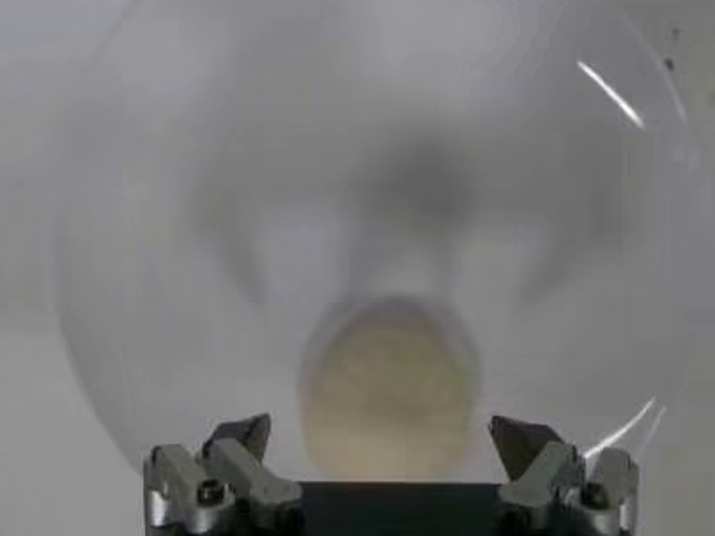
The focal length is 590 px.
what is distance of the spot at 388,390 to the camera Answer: 28.7cm.
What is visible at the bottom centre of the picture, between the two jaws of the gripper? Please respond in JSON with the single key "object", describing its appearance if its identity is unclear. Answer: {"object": "blurry, rounded, yellowish-beige object"}
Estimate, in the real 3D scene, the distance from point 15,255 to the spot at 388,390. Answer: 19.5cm.
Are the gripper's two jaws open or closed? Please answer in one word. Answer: Open
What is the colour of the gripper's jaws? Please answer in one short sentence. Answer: The gripper's jaws are grey.
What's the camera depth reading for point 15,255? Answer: 28.6cm.
